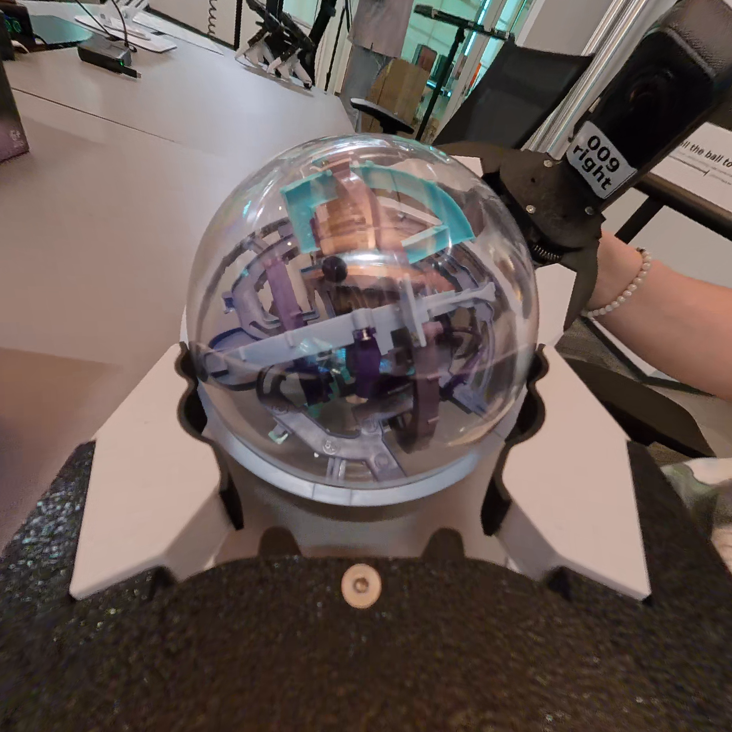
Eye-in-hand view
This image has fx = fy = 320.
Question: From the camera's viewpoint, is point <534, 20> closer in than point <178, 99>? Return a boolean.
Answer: False

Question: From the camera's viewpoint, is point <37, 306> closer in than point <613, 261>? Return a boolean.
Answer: True

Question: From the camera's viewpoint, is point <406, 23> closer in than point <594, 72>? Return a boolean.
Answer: True

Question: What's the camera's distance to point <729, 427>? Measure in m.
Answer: About 1.96 metres

